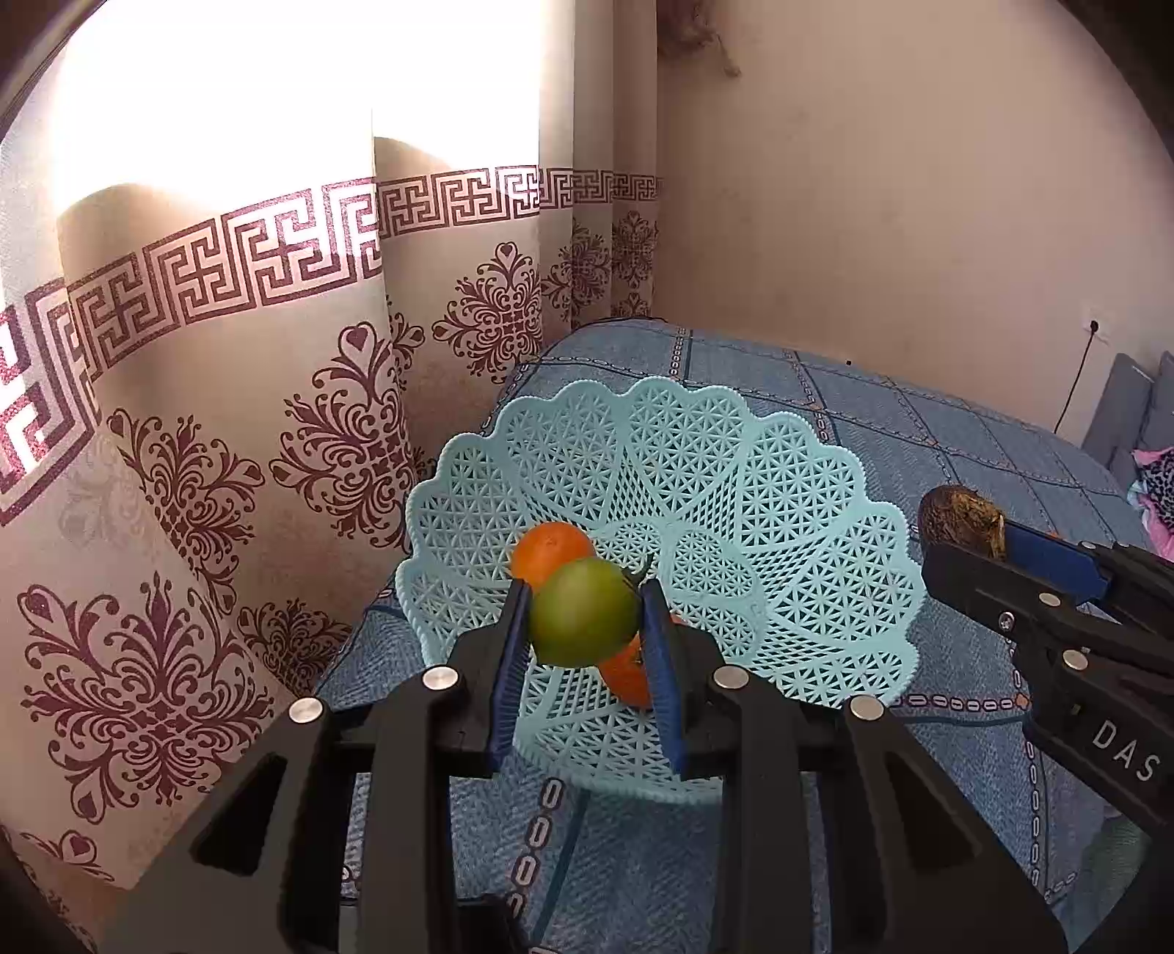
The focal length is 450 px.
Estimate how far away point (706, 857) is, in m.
0.11
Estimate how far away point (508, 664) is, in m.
0.09
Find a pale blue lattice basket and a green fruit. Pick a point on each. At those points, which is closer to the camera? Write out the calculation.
Pale blue lattice basket: at (768, 541), depth: about 22.3 cm
Green fruit: at (585, 614), depth: about 10.5 cm
Comparison: 10.5 < 22.3
Closer: green fruit
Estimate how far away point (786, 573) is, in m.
0.21
